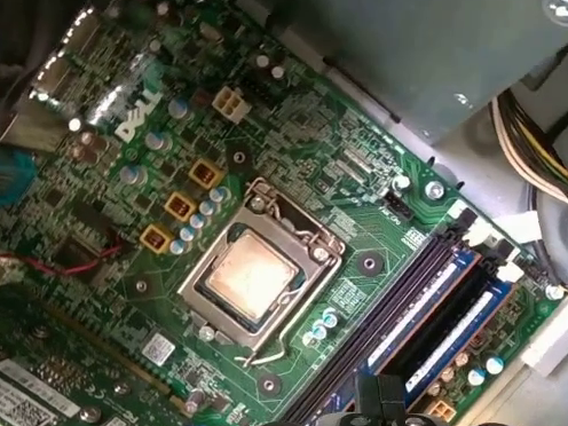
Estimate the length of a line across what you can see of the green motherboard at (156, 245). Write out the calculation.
Physical size ≈ 16.0 cm
Opposite edges: (46, 152), (314, 380)
Size in pixels = sqrt((314 - 46)^2 + (380 - 152)^2) = 352 px
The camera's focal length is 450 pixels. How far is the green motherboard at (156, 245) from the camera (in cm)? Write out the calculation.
Distance = focal length * physical size / size in pixels = 450 * 16.0 / 352 = 20.5 cm
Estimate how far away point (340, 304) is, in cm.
20.9
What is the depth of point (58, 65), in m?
0.19
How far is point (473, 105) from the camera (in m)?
0.13
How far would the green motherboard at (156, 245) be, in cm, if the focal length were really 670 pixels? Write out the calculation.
Distance = focal length * physical size / size in pixels = 670 * 16.0 / 352 = 30.5 cm
